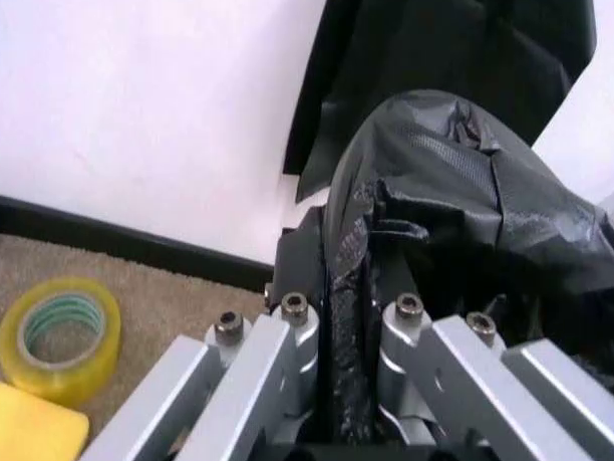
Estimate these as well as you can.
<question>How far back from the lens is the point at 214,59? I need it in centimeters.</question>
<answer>39.2 cm</answer>
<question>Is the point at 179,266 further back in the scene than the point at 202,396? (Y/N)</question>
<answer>Y</answer>
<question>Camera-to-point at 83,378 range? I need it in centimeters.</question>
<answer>37.5 cm</answer>
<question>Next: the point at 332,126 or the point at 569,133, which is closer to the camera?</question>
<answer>the point at 332,126</answer>
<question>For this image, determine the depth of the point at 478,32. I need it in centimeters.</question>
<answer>37.8 cm</answer>
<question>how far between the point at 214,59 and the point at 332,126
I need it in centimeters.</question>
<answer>15.6 cm</answer>
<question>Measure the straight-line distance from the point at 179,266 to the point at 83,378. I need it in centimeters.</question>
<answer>18.6 cm</answer>
